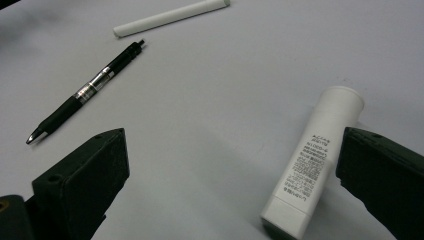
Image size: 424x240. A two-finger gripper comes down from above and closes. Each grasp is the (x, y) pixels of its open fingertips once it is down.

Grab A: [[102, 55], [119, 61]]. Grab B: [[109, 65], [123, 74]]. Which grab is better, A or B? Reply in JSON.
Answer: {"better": "B", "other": "misses"}

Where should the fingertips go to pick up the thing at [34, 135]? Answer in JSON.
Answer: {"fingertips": [[77, 84], [109, 100]]}

